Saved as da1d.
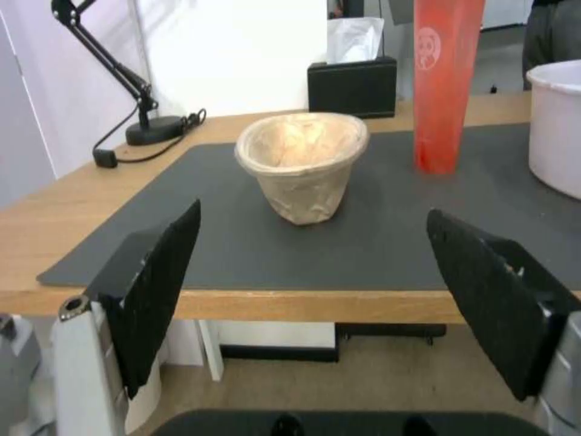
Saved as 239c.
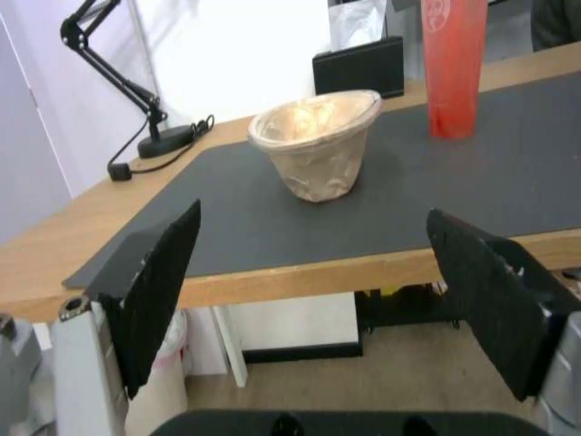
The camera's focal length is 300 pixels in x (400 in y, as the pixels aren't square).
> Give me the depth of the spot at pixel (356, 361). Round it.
110cm
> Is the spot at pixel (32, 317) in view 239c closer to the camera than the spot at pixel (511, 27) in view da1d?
Yes
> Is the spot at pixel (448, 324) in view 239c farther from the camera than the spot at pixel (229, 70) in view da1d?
Yes
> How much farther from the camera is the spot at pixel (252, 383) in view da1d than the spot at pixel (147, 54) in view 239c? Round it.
24cm
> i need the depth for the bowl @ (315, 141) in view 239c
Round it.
25cm
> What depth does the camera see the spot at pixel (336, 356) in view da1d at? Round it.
113cm
